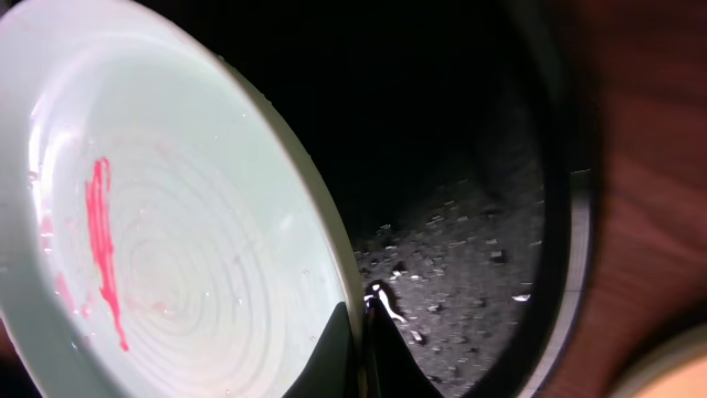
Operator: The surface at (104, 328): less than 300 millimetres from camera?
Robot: Yes.
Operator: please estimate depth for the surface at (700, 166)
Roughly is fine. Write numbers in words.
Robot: One hundred thirty-four millimetres.
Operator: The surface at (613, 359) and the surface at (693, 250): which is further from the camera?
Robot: The surface at (613, 359).
